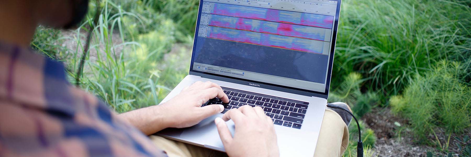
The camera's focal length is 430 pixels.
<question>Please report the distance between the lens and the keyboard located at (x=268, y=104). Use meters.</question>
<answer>1.108</answer>
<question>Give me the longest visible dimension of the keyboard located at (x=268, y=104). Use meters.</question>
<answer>0.250</answer>
